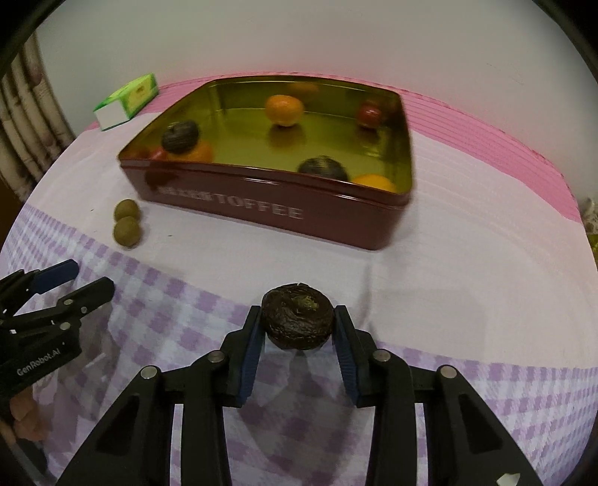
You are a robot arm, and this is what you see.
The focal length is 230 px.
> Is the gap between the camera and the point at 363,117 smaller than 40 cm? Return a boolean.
true
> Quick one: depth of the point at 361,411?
approximately 10.0 cm
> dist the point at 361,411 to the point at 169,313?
approximately 12.9 cm
